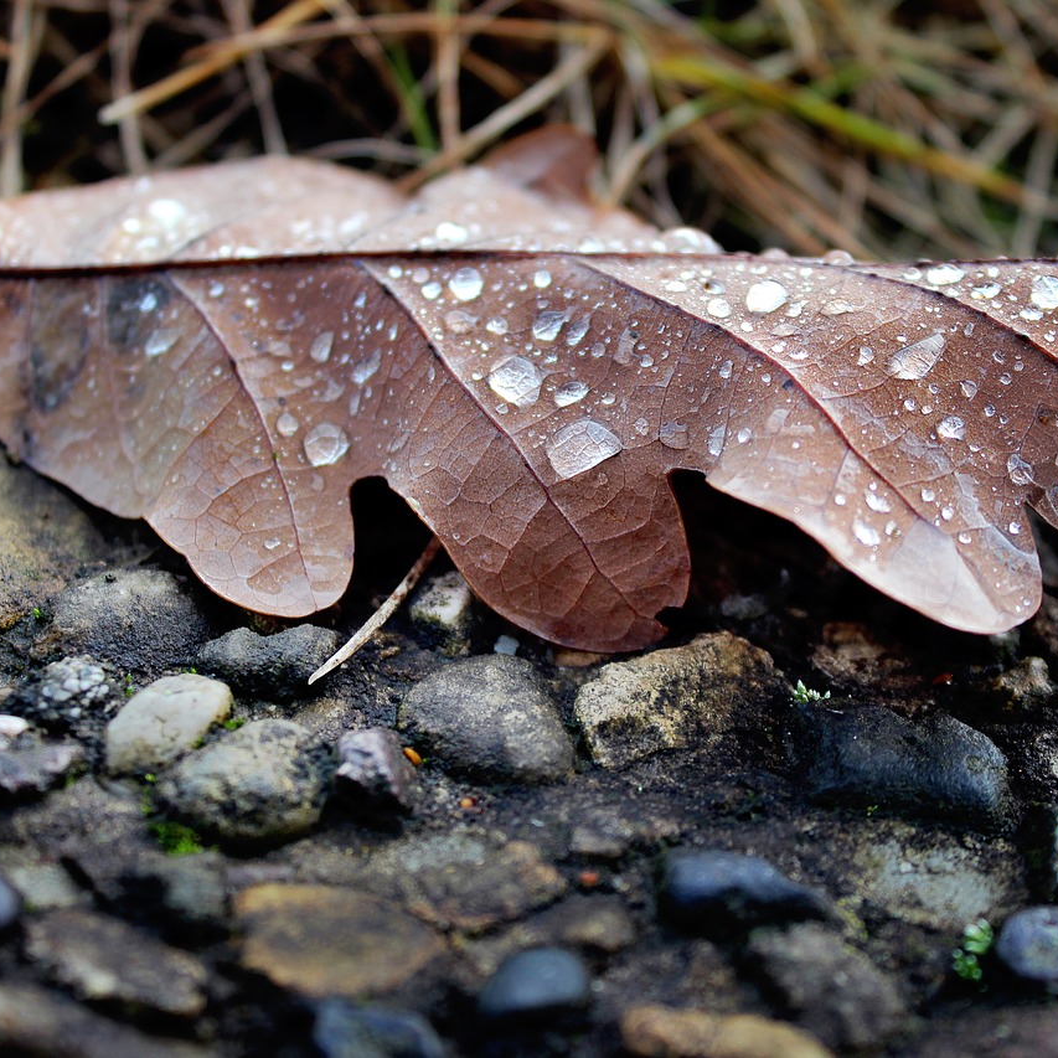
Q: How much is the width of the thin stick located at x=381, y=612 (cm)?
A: Approx. 0.1cm
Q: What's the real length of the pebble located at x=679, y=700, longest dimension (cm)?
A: Approx. 1.4cm
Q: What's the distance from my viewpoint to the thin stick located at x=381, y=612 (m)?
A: Approx. 0.099m
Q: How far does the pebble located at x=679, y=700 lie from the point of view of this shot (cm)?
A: Approx. 9.5cm
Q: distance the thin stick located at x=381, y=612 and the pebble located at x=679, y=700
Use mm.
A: Approx. 22mm
